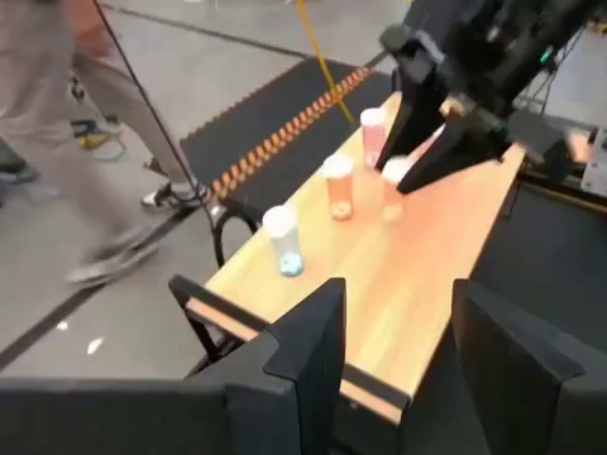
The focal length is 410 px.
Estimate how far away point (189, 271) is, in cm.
164.5
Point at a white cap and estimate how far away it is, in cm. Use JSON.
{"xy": [280, 221], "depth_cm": 31.8}
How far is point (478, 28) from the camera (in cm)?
24.0
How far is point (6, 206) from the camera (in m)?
1.95
